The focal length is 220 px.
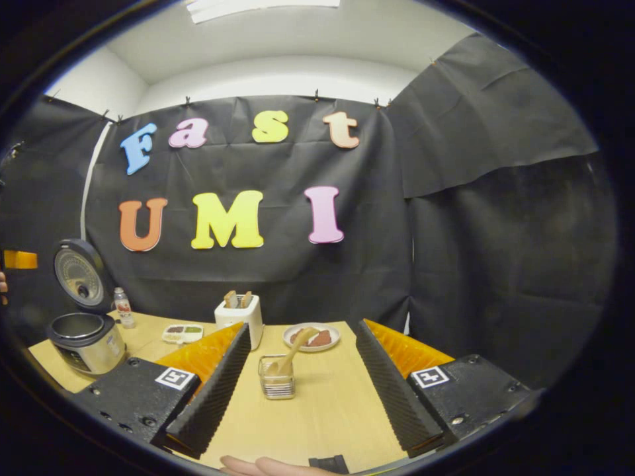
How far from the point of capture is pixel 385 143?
1.111m

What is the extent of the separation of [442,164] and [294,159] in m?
0.733

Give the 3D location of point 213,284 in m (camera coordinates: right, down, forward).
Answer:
(-0.488, 0.251, 0.900)

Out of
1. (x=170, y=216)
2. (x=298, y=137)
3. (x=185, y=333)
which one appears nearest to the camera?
(x=185, y=333)

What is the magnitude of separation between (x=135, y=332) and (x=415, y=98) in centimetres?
184.4

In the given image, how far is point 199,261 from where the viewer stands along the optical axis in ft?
2.963

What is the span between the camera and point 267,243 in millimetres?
978

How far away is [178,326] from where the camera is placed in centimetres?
65.9

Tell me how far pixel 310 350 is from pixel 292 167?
93.4cm

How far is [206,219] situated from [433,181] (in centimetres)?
111.0

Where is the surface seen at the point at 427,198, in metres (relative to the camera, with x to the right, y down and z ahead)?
(0.551, -0.221, 0.947)

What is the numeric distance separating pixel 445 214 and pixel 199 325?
119.5 centimetres

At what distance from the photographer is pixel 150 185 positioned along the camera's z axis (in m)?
0.849

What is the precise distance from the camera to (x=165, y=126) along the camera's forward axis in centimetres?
85.7

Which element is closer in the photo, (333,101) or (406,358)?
(406,358)

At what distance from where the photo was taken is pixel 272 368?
0.391m

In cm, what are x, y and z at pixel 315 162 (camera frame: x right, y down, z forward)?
(-0.6, -43.8, 104.0)

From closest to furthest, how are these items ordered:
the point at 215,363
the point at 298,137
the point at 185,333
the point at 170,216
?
the point at 215,363
the point at 185,333
the point at 170,216
the point at 298,137

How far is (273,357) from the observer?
1.436 feet

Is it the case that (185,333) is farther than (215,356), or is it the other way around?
(185,333)

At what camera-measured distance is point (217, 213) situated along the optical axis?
3.111 feet

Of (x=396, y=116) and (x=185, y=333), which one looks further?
(x=396, y=116)

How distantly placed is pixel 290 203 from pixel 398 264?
65.9 cm
